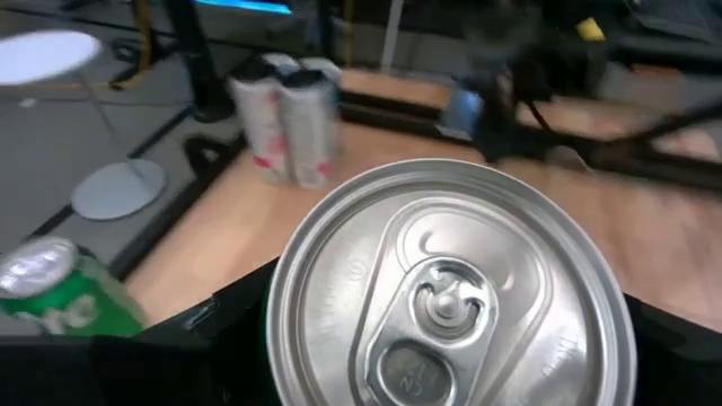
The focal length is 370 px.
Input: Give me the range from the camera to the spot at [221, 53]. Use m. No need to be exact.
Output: ~2.71 m
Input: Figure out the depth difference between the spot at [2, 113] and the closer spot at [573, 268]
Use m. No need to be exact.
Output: ~2.13 m
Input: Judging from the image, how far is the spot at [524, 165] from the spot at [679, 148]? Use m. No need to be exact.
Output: ~0.26 m
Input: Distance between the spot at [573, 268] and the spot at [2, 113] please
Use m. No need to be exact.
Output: ~3.15 m
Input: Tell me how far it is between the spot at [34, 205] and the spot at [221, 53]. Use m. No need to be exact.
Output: ~1.61 m
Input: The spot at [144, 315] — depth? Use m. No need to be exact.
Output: ~0.38 m
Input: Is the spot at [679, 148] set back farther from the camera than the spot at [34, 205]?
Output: no
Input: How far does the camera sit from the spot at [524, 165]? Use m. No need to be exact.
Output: ~0.55 m
